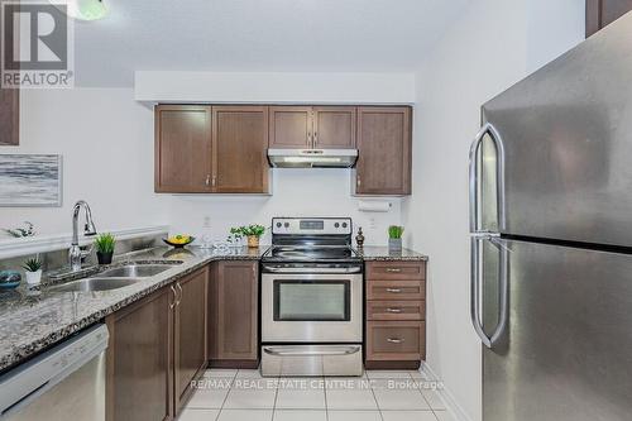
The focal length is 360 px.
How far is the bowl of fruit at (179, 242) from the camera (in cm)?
326.4
